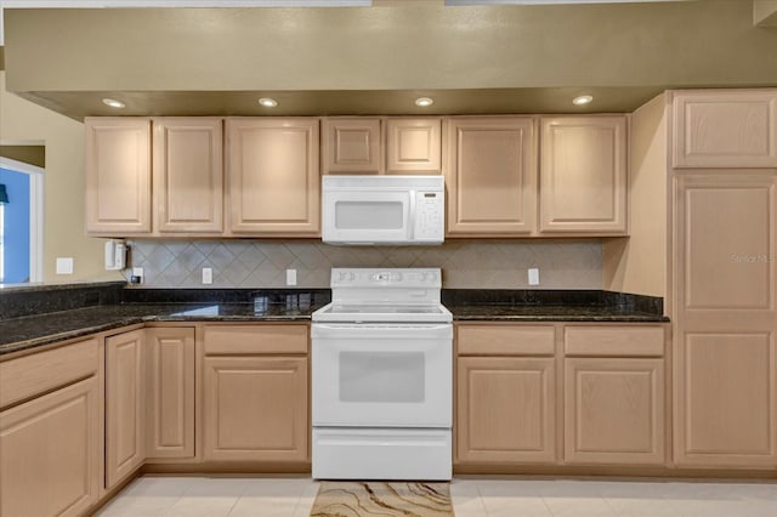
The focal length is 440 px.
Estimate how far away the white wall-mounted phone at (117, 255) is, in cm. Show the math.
Edges: (115, 239), (115, 271)
Real size across the view ≈ 20.7 cm
Size in pixels = 271 - 239 = 32 px
Depth = focal length · real size / size in pixels = 440 · 20.7 / 32 = 284.6 cm
